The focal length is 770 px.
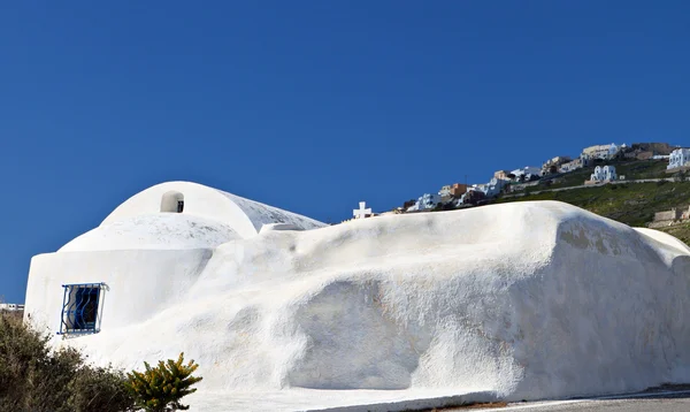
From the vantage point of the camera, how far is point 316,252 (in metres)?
16.5

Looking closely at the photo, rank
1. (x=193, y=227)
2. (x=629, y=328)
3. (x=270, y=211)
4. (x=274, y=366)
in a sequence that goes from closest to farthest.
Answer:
(x=274, y=366) < (x=629, y=328) < (x=193, y=227) < (x=270, y=211)

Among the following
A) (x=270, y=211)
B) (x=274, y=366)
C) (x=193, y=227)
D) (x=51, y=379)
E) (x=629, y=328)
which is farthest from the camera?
(x=270, y=211)

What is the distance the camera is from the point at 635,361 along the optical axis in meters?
16.1

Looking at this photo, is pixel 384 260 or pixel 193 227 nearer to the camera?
pixel 384 260

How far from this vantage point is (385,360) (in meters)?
13.9

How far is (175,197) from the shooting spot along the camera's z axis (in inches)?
898

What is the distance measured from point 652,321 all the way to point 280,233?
853 centimetres

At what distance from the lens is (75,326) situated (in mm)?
18391

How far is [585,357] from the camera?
580 inches

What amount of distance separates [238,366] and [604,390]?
23.1ft

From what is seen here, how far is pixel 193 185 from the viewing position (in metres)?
21.9

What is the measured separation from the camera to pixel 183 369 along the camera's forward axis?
31.5 ft

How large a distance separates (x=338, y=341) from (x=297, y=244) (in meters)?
3.56

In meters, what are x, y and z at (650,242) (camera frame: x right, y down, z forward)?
(7.20, 0.85, 18.05)

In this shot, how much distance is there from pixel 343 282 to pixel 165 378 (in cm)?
537

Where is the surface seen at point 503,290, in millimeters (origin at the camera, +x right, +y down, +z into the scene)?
(2896, 1548, 14016)

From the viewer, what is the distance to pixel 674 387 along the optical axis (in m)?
16.4

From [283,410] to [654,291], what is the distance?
10289mm

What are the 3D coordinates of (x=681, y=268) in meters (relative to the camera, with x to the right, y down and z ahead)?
(7.95, 1.48, 18.08)

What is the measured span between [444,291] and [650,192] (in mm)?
67031

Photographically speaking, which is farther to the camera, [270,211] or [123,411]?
[270,211]

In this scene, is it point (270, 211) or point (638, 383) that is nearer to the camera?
point (638, 383)
